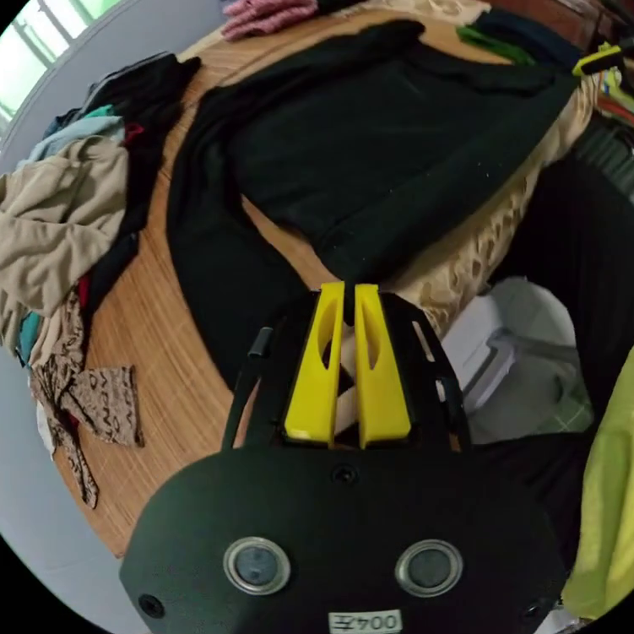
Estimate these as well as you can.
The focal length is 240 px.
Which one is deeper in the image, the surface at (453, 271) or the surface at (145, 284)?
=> The surface at (145, 284) lies farther out.
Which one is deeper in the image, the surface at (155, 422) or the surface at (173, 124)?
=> The surface at (173, 124) lies farther out.
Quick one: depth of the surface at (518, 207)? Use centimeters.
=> Its depth is about 27.1 centimeters.
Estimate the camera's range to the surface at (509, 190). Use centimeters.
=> About 25.2 centimeters from the camera.
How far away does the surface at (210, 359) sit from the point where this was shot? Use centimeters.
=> Depth: 33.2 centimeters.
